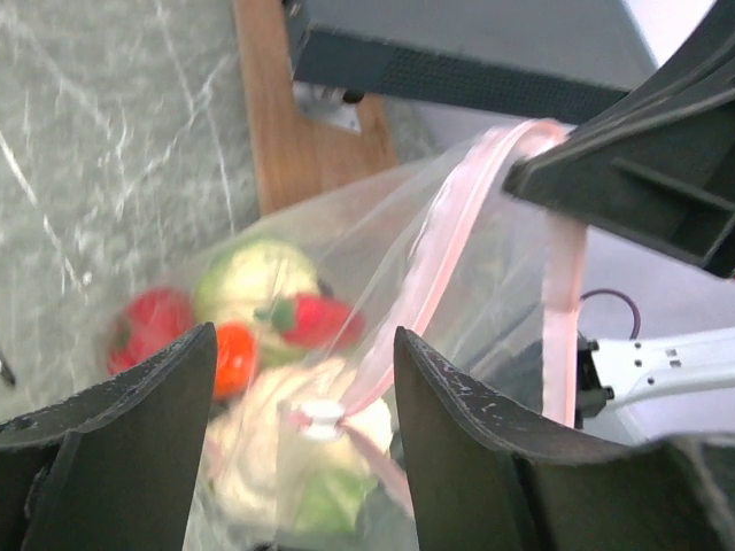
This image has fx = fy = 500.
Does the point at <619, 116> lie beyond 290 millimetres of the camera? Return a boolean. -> False
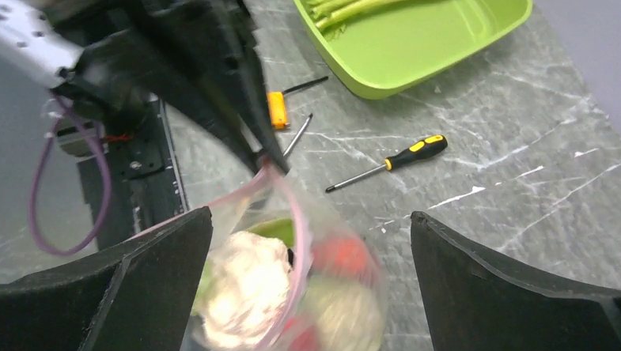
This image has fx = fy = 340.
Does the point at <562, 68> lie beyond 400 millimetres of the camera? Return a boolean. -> True
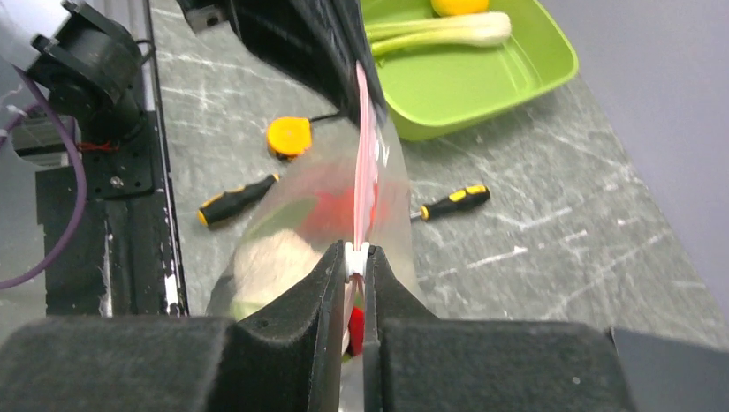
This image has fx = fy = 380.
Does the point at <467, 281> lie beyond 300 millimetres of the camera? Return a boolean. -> True
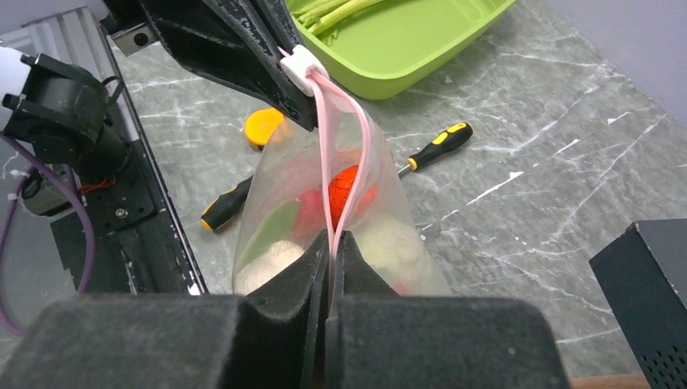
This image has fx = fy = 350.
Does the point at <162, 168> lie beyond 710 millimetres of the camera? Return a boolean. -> False
